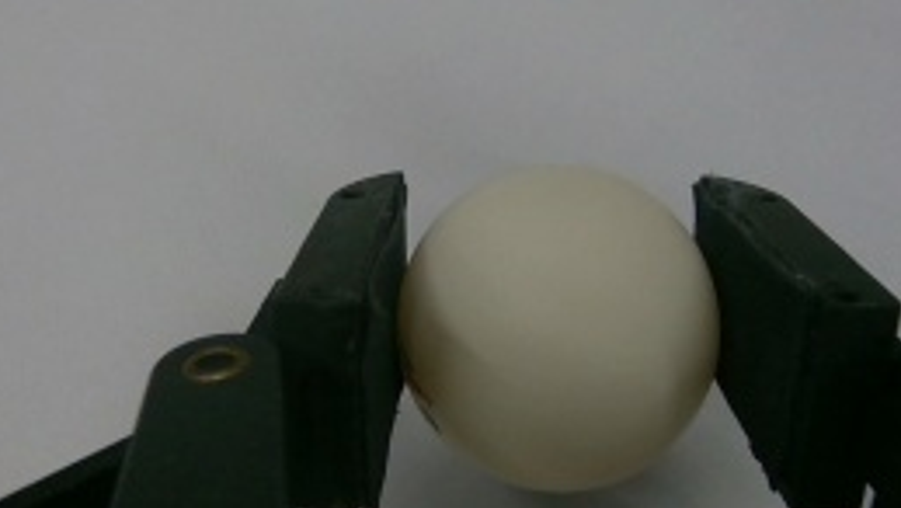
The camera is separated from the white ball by 7.1 cm.
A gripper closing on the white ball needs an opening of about 3.3 cm.
